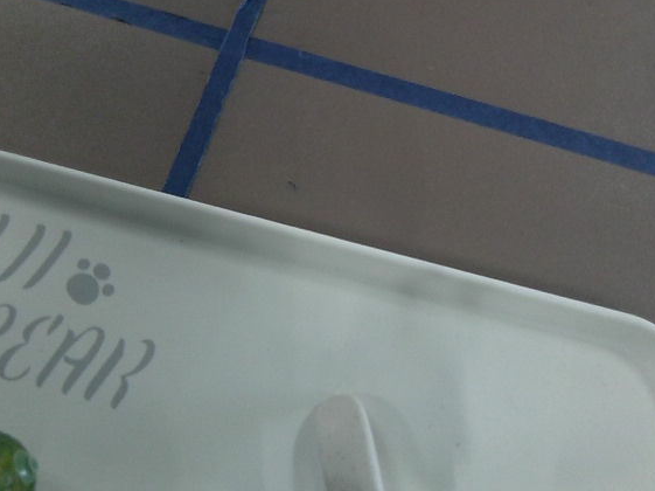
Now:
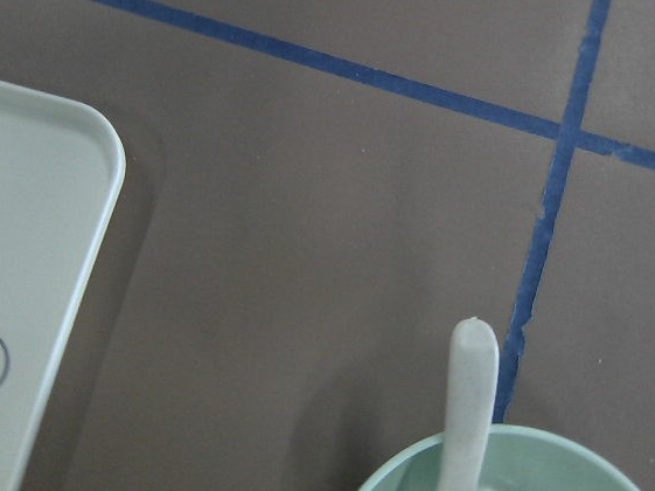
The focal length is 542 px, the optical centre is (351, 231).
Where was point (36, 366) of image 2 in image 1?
out of view
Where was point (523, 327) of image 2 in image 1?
out of view
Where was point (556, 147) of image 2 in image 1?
out of view
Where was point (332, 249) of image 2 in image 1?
out of view
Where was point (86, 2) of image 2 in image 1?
[550, 147]
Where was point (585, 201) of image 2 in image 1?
out of view
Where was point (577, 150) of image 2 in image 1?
out of view
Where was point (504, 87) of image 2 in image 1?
out of view
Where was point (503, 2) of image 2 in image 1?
out of view
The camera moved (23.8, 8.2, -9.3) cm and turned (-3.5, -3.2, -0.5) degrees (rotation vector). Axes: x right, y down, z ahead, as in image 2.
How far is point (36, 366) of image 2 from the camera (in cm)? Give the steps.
Match in image 1: out of view, so can't triangulate
Depth by eye ≈ 26.1 cm
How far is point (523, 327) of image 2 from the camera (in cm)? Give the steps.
Match in image 1: out of view, so can't triangulate
Depth by eye ≈ 26.6 cm
